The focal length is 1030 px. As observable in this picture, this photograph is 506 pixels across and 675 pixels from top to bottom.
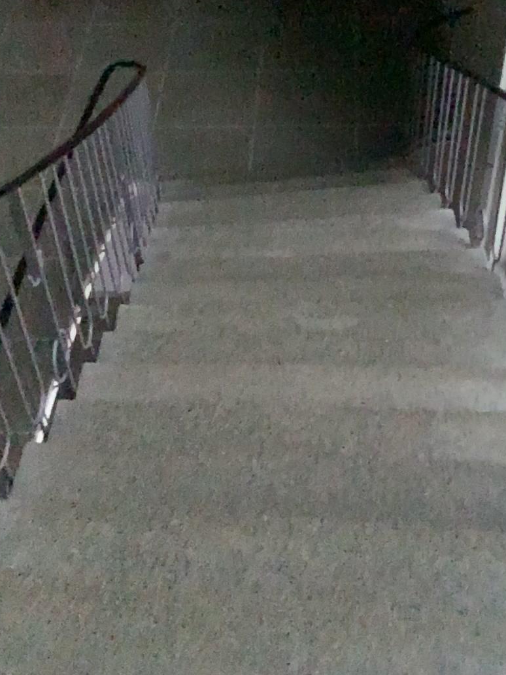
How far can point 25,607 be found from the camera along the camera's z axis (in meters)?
2.28

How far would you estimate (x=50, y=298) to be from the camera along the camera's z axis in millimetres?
3279

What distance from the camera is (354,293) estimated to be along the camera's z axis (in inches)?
169

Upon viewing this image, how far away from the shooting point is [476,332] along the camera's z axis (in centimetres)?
386

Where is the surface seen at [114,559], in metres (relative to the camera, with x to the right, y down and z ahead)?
(-0.33, 0.52, 2.46)

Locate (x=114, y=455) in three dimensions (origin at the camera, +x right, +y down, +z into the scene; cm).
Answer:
(-39, 33, 295)

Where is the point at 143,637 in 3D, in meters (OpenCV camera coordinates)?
(-0.23, 0.62, 2.18)

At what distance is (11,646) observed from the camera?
215 centimetres

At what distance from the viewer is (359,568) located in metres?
2.43

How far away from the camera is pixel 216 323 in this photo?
402 cm

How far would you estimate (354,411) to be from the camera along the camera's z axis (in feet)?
10.6

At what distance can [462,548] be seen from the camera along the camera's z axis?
253cm
